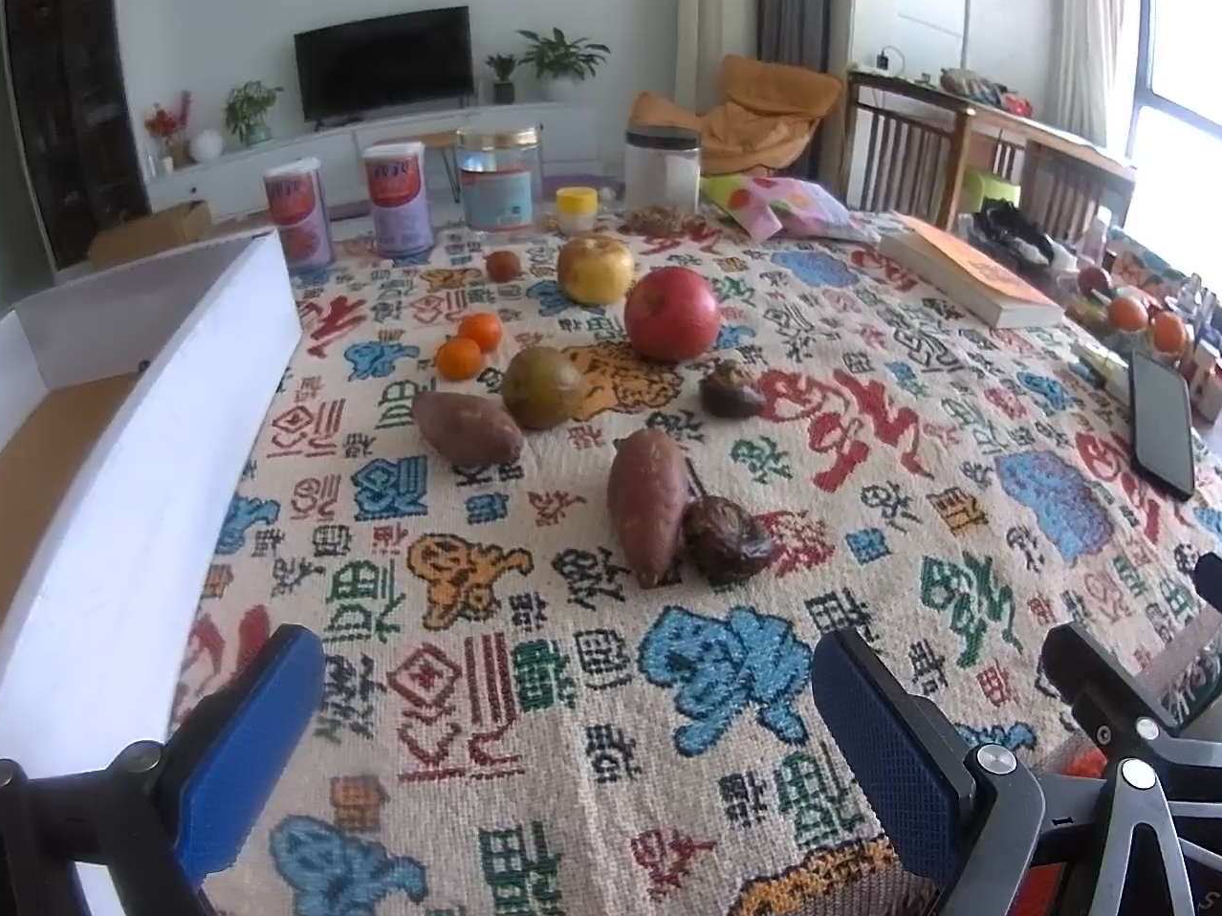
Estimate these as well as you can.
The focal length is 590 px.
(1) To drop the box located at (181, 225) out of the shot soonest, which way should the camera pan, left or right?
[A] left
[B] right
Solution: B
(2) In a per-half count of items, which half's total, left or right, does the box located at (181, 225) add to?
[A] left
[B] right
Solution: A
